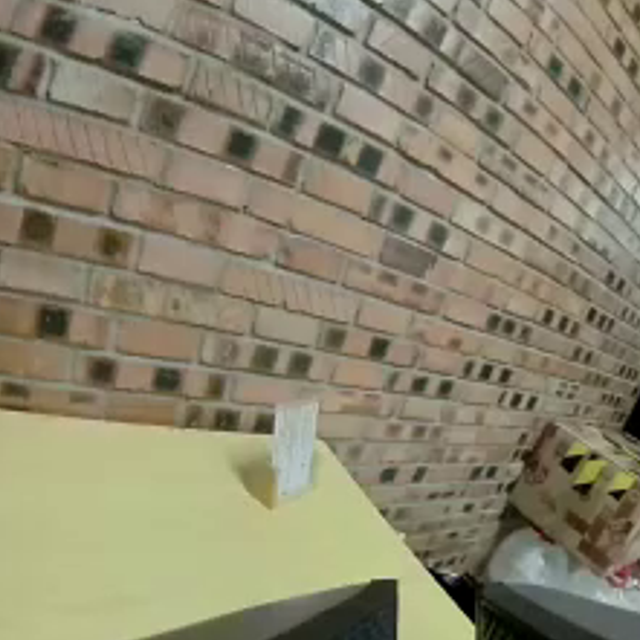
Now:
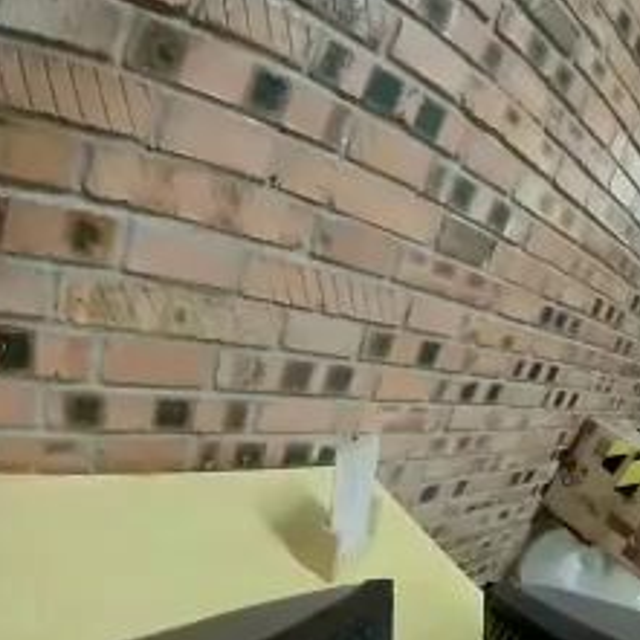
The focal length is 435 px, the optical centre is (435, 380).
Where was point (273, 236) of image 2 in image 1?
[246, 249]
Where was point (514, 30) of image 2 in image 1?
[443, 84]
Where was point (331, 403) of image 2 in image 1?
[294, 383]
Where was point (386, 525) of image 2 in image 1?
[327, 477]
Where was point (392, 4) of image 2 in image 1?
[335, 74]
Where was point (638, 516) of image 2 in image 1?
[593, 513]
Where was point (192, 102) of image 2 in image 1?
[186, 154]
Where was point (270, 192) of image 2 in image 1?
[243, 217]
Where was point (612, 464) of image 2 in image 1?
[570, 464]
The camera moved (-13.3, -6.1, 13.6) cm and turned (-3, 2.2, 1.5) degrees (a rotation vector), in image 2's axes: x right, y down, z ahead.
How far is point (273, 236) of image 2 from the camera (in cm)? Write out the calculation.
Match in image 1: (246, 249)
Lens distortion: too large to triangulate
Depth by eye ≈ 45.2 cm
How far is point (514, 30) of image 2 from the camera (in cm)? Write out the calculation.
Match in image 1: (443, 84)
Lens distortion: too large to triangulate
Depth by eye ≈ 50.1 cm
